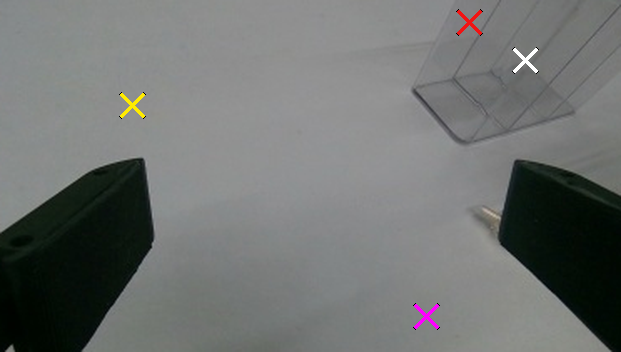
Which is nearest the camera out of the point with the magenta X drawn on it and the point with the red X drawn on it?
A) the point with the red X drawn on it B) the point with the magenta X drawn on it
B
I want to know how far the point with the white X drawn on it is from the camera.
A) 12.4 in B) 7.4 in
B
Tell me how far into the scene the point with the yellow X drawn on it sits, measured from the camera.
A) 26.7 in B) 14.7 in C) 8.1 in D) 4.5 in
C
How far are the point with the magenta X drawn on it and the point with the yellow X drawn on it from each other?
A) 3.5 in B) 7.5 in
B
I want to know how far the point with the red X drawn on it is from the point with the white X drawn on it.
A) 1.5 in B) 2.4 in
A
